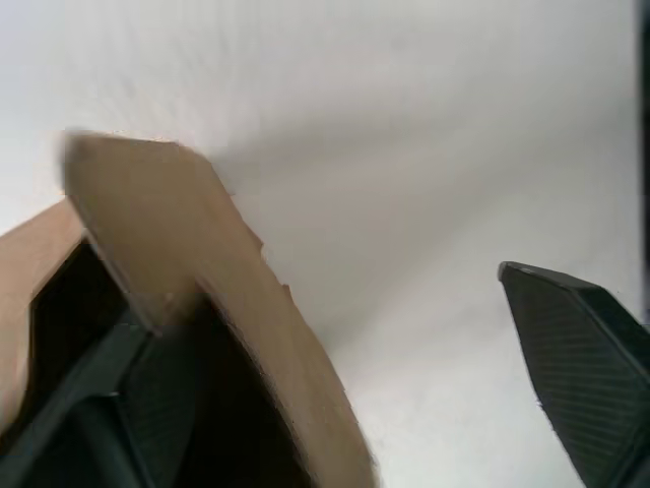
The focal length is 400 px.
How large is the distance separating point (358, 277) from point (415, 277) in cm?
2.6

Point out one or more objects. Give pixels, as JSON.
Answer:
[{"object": "brown cardboard panel", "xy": [225, 268]}]

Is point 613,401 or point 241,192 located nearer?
point 613,401

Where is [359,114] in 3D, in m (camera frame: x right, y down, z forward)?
(0.013, -0.051, 0.160)

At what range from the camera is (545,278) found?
0.08m

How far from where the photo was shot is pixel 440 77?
6.42 inches

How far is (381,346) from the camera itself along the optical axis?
179 mm

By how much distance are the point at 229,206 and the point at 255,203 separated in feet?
0.04

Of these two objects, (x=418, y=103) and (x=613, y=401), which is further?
(x=418, y=103)

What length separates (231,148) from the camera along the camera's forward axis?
0.505ft

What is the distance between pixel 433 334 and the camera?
18.2 cm

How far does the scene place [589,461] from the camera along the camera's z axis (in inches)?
2.66

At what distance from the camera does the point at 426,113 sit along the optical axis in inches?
6.50

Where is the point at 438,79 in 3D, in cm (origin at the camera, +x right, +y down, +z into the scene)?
(4.6, -6.7, 16.3)

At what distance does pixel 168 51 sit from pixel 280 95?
43mm

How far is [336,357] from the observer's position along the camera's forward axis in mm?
176
